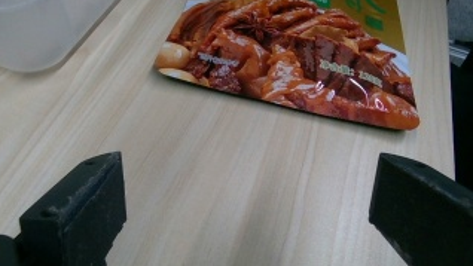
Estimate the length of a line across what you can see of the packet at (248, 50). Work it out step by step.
Actual span ≈ 16.7 cm
Edge pixels: (161, 50), (403, 50)
Span in pixels = 403 − 161 = 242 px
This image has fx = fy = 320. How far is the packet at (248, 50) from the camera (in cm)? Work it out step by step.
Distance from the camera = focal length × actual span ÷ span in pixels = 320 × 16.7 ÷ 242 = 22.1 cm
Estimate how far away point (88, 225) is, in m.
0.073
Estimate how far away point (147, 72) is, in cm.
20.2
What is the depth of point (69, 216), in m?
0.065
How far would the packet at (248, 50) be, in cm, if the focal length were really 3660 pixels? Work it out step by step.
Distance from the camera = focal length × actual span ÷ span in pixels = 3660 × 16.7 ÷ 242 = 252.6 cm
